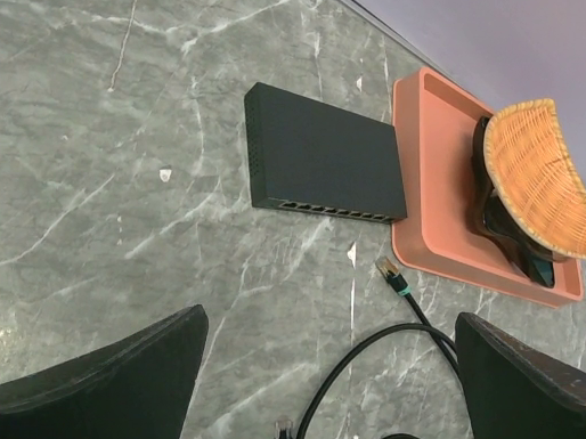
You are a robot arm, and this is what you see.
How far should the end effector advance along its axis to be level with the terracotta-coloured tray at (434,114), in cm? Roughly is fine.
Roughly 40 centimeters ahead of the tips.

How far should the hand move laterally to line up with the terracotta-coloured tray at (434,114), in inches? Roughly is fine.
Roughly 4 inches to the right.

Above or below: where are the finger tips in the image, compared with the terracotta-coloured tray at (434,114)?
In the image, the finger tips are below the terracotta-coloured tray at (434,114).

